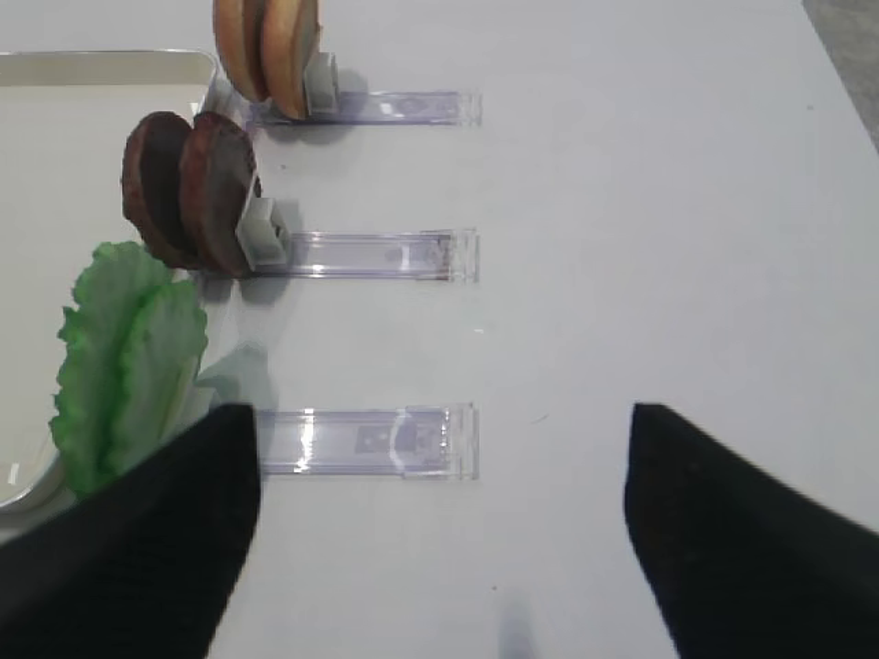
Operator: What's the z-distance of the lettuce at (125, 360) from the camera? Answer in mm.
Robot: Judging by eye, the lettuce at (125, 360) is 256 mm from the camera.
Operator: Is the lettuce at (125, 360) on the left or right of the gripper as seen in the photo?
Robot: With the gripper as reference, the lettuce at (125, 360) sits to the left.
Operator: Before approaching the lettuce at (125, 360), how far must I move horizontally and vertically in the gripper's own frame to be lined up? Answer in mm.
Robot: To center the lettuce at (125, 360) on the tool axis, the gripper moves 119 mm to the left and 44 mm down.
